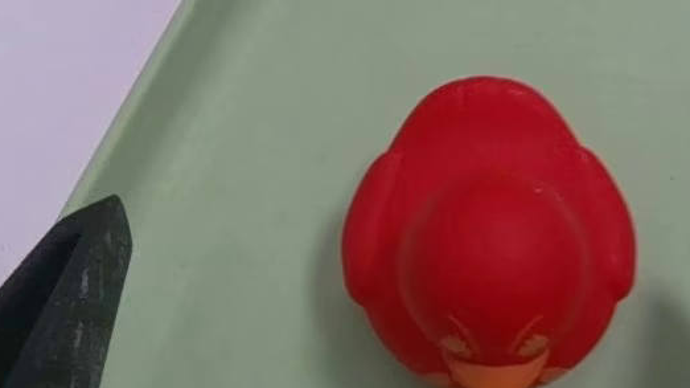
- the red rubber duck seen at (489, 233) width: 1.7 inches
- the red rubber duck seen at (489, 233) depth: 4.3 inches
